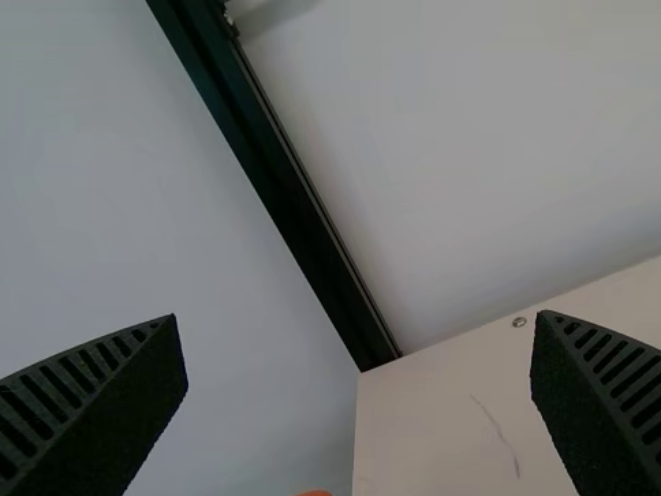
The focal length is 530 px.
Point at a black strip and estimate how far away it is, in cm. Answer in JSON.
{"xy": [194, 26], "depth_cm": 41.3}
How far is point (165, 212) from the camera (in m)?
0.514
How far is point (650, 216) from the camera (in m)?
0.532
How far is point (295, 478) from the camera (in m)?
0.684
